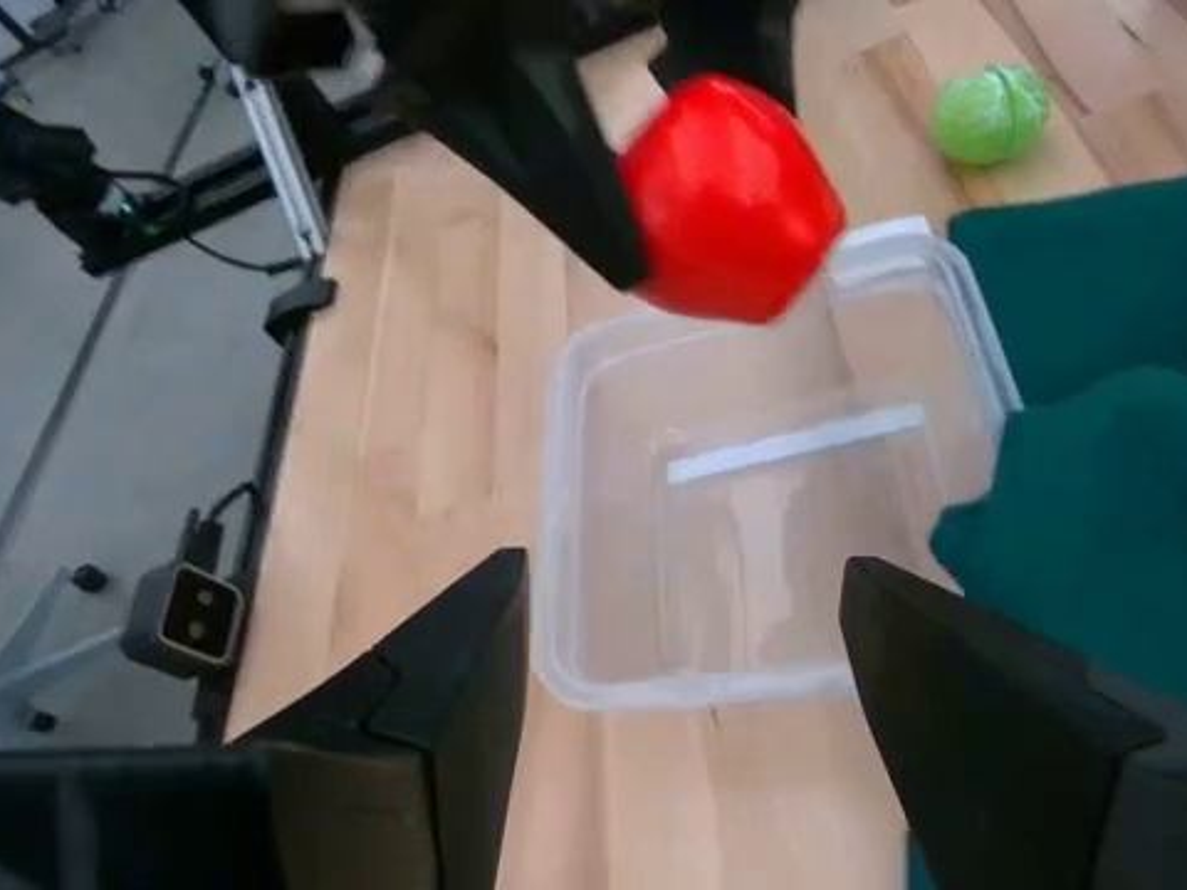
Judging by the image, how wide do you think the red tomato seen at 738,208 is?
About 0.053 metres.

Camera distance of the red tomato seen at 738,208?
About 0.186 metres.

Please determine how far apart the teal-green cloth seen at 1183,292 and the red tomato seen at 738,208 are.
About 0.243 metres.

